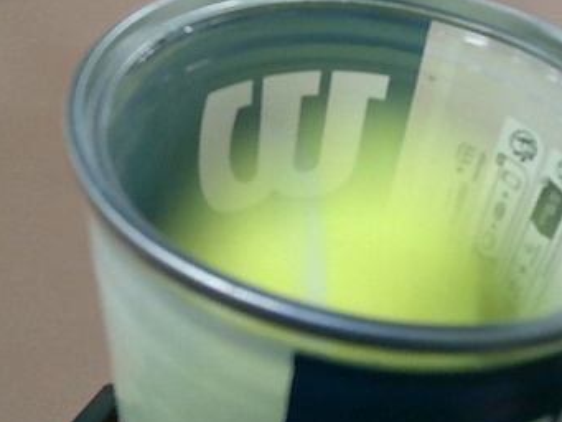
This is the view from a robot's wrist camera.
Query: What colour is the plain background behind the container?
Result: Brownish
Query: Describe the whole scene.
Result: A clear, round container with a metal rim fills most of the view, with something bright yellow-green and fuzzy-looking inside. Its label has a dark blue area and a large white letter seen from behind through the plastic. The background is a plain brownish surface, and a small dark shape shows at the bottom left edge.
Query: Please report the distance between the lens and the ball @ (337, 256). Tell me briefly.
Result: The distance from the camera to the ball @ (337, 256) is 16.1 cm.
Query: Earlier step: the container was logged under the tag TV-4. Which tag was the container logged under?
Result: The container was logged under the tag TV-4.
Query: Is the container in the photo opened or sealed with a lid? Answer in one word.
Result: Opened
